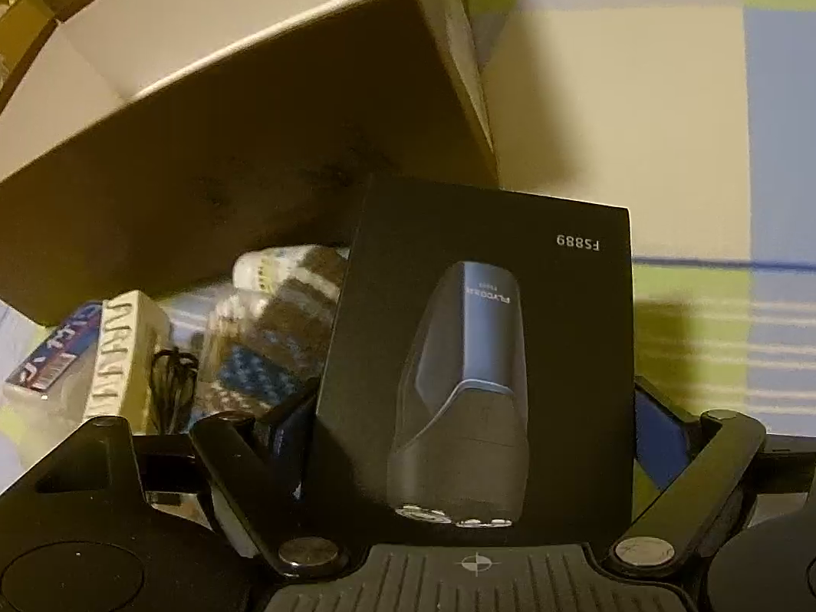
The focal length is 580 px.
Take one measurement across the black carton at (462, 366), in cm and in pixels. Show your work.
Real size ≈ 6.8 cm
Edge pixels: (327, 360), (632, 375)
Size in the image = sqrt((632 - 327)^2 + (375 - 360)^2) = 305 px
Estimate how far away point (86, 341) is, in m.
0.239
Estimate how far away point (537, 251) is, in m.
0.138
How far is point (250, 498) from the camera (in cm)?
6.8
